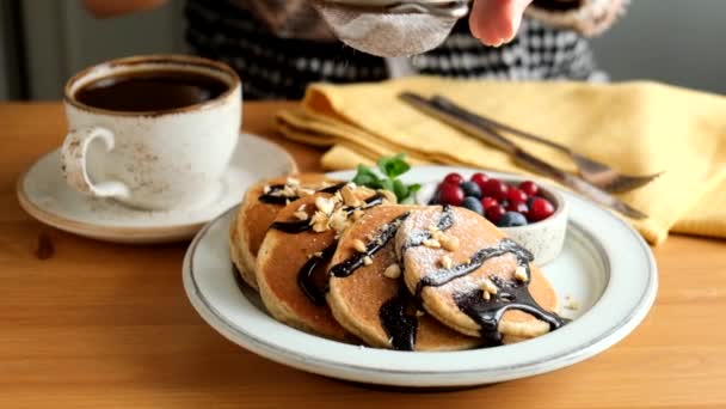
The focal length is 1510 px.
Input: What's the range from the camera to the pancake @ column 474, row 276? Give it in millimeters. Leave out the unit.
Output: 776
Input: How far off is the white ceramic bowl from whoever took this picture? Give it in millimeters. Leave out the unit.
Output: 861
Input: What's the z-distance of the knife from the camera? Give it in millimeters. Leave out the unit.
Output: 1038
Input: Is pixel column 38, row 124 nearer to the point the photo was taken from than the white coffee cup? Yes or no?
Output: No
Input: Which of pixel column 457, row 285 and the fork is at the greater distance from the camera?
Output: fork
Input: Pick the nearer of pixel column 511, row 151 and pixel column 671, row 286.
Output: pixel column 671, row 286
